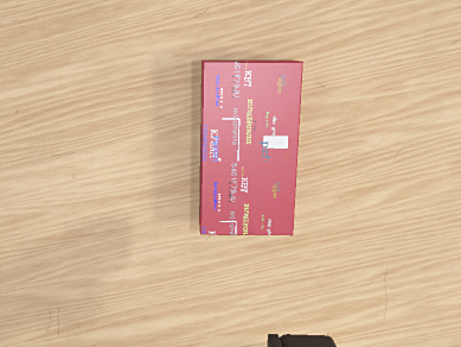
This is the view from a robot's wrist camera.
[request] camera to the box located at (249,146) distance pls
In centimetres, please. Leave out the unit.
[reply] 35
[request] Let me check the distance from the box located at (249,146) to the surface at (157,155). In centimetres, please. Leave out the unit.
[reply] 6
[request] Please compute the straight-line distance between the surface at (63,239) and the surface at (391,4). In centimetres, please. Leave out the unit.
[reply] 25
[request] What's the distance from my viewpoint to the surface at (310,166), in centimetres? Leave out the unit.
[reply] 39
